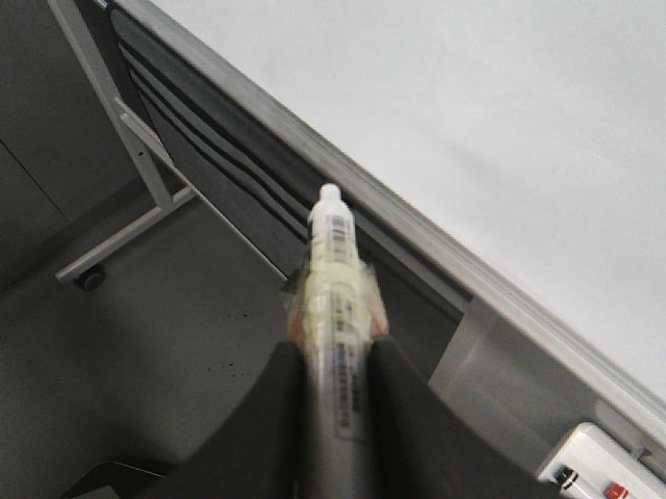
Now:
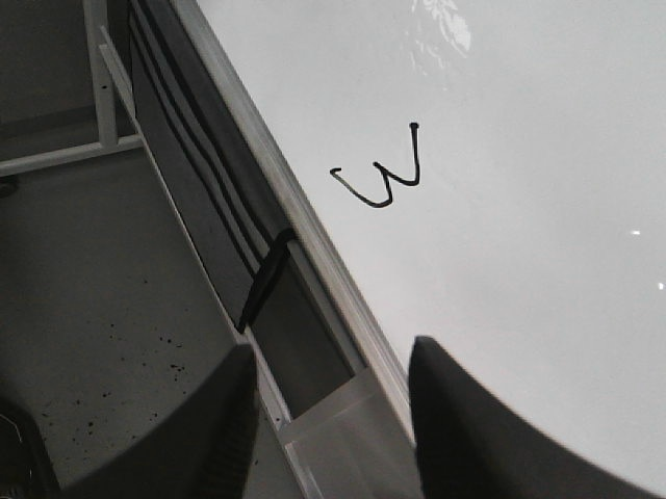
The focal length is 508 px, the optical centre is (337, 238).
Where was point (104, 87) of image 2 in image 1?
[141, 154]
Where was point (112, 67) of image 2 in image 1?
[138, 130]
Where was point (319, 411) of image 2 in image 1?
[445, 367]
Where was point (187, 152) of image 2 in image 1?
[226, 172]
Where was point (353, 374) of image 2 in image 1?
[461, 315]
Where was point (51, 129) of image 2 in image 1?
[113, 211]
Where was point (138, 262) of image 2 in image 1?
[232, 300]
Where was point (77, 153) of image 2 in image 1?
[143, 223]
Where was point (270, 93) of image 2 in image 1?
[266, 65]
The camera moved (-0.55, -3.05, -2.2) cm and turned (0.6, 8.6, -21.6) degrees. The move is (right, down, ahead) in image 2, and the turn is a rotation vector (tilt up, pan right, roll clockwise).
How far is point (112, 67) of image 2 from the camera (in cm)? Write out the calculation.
Same point in image 1: (138, 130)
Lens distortion: small
With the camera's turn undone = (138, 130) rotated by (-0.6, -8.6, 21.6) degrees = (105, 44)
Shift in y = 44 - 67 = -23 px
Pixels from centre = 44 - 238 = -194 px
Depth = (focal length · move down - pixels from centre · move ahead) / shift = (508 · (-3.05) - (-194) · (-2.2)) / (-23) = (-1549.4 - 426.8) / (-23) = -1976.2 / (-23) = 85.9 cm
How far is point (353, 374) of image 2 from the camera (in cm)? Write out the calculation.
Same point in image 1: (461, 315)
Lens distortion: small
With the camera's turn undone = (461, 315) rotated by (-0.6, -8.6, 21.6) degrees = (347, 344)
Shift in y = 344 - 374 = -30 px
Pixels from centre = 344 - 238 = 106 px
Depth = (focal length · move down - pixels from centre · move ahead) / shift = (508 · (-3.05) - 106 · (-2.2)) / (-30) = (-1549.4 - (-233.2)) / (-30) = -1316.2 / (-30) = 43.9 cm
